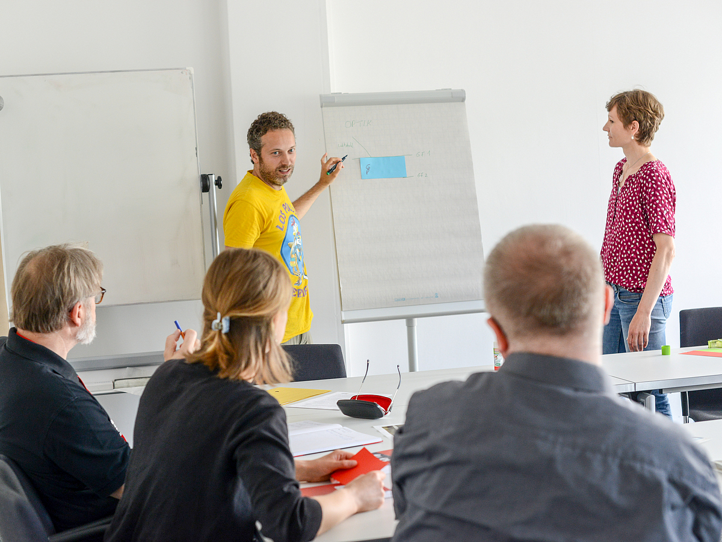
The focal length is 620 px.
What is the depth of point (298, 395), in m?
2.105
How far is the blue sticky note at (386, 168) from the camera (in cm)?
328.7
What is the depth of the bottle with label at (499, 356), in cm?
266.8
